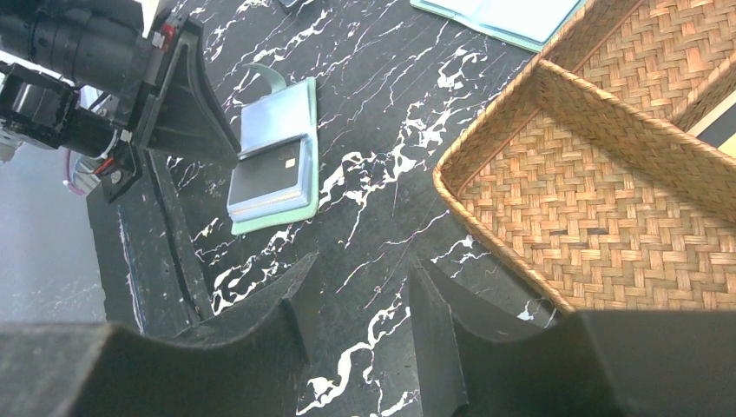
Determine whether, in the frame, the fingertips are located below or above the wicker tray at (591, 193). Below
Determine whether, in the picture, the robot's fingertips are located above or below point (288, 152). Below
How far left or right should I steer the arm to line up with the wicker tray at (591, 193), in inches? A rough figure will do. Right: 6 in
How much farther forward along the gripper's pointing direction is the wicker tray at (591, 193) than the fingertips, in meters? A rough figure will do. ~0.09 m
